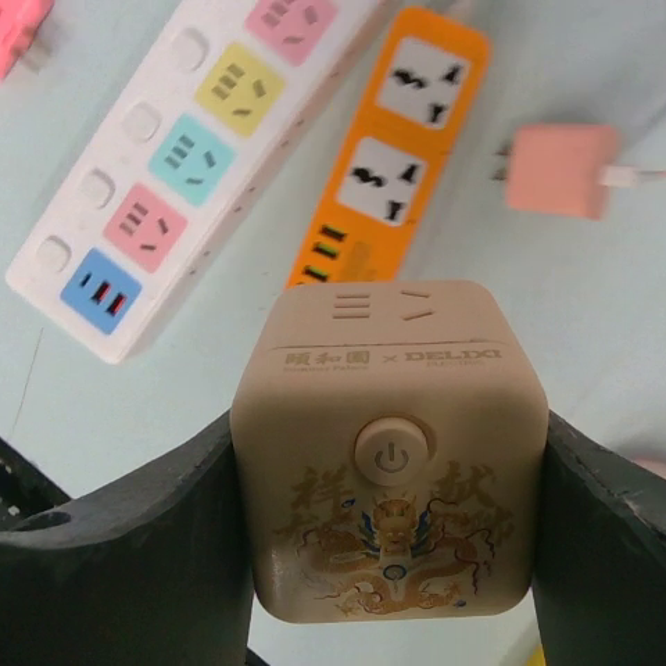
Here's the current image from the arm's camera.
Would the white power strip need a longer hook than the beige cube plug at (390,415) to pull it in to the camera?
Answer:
yes
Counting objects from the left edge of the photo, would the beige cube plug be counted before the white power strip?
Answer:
no
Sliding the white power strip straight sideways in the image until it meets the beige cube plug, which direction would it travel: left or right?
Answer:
right
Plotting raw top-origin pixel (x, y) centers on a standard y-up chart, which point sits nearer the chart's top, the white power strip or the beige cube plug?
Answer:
the beige cube plug
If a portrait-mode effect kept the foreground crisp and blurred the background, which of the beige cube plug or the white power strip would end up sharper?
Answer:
the beige cube plug
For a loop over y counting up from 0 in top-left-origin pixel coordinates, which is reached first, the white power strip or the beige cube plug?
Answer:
the white power strip
